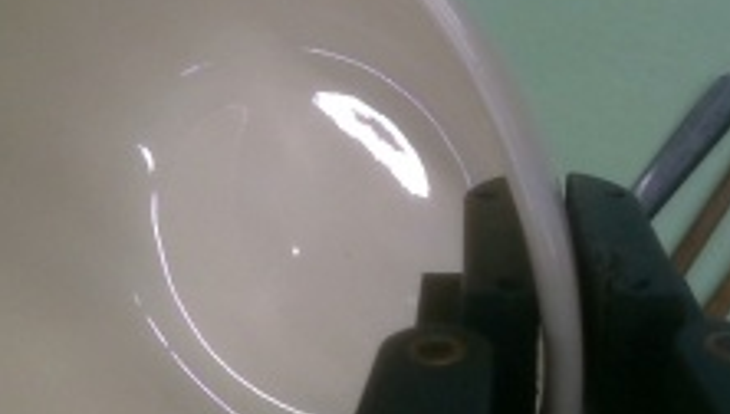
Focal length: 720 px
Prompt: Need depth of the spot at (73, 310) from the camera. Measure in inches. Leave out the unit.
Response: 7.2

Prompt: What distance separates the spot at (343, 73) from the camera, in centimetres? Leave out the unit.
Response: 14.9

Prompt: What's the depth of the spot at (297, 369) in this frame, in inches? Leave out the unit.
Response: 6.9

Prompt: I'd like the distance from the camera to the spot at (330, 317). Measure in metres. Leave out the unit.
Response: 0.169

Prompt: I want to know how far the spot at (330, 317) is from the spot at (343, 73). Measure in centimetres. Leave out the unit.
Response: 5.7

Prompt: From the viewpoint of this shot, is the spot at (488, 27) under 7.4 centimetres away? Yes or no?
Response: no

